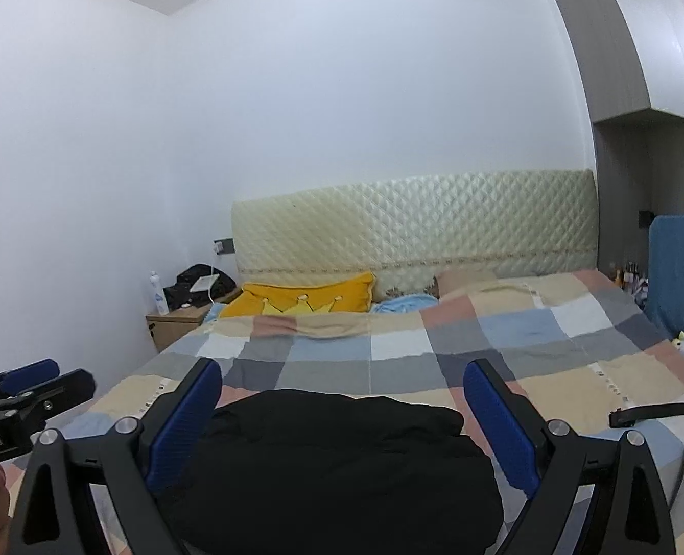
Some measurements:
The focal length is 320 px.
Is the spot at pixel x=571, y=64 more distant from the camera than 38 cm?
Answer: Yes
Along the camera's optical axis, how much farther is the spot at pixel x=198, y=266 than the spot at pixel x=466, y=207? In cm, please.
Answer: 52.4
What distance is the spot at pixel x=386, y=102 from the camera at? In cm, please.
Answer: 122.1
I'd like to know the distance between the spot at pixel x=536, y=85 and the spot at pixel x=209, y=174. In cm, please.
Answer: 170.5
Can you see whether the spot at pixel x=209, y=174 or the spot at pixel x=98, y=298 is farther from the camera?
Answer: spot at pixel x=209, y=174
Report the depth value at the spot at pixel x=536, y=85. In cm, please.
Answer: 100.9
